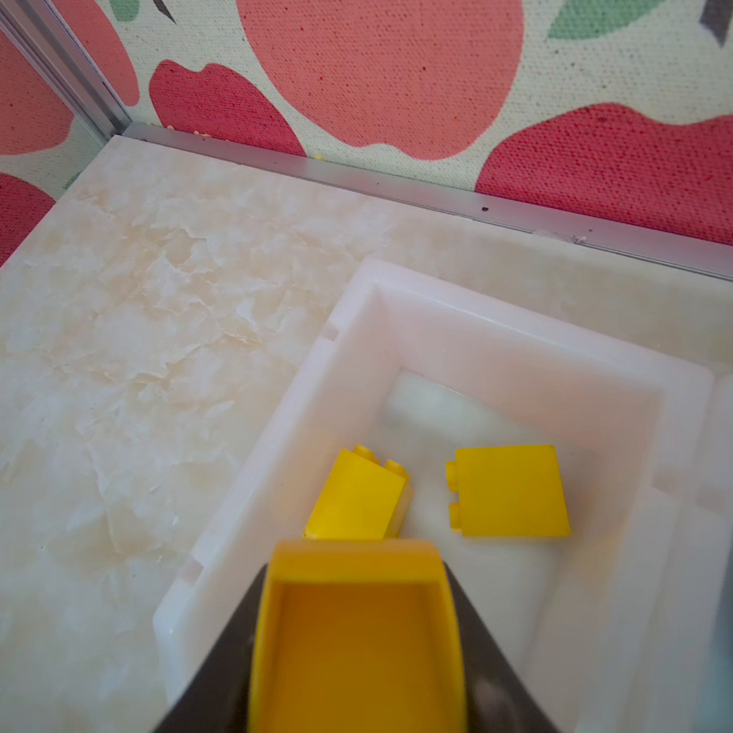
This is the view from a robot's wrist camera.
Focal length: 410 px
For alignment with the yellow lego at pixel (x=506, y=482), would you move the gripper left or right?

right

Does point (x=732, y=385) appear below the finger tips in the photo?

no

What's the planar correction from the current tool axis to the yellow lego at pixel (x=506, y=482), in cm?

6.3 cm right / 2.9 cm down

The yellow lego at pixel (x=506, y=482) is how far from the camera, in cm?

16.2 cm

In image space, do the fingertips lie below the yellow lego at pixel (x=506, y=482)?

yes

